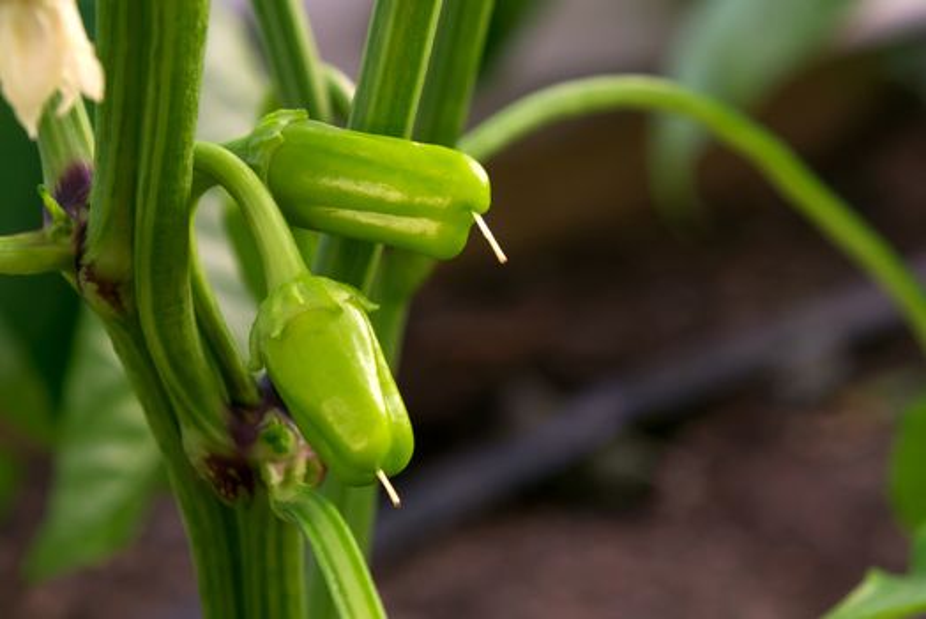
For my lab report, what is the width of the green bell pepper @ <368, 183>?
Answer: 15 millimetres
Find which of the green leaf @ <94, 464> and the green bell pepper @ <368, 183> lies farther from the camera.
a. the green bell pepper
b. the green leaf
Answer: b
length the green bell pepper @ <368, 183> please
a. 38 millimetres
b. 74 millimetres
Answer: a
